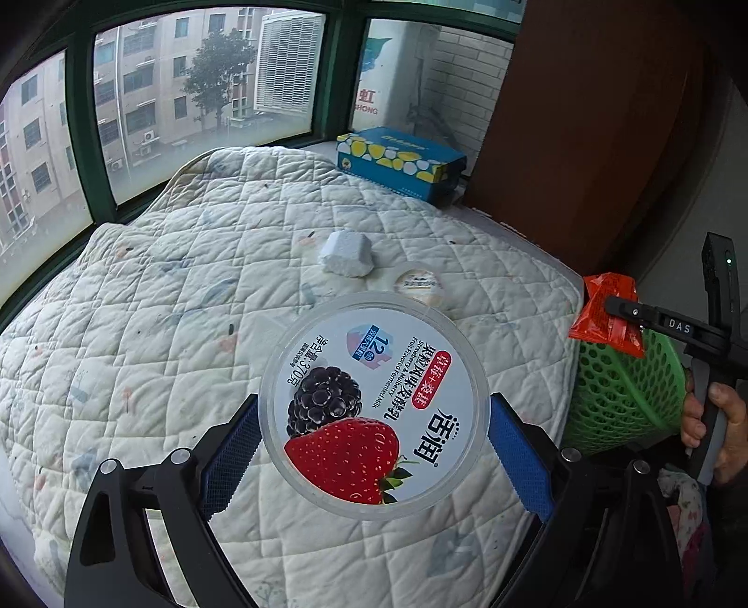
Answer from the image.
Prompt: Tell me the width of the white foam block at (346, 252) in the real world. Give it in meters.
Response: The white foam block at (346, 252): about 0.061 m.

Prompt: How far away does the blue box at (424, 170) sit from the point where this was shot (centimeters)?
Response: Depth: 43.8 cm.

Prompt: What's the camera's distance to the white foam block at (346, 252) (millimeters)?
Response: 324 mm, roughly.

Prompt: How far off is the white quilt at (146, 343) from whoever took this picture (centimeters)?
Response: 23.8 cm, roughly.

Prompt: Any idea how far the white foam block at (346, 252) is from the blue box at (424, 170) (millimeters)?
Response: It comes to 241 mm.

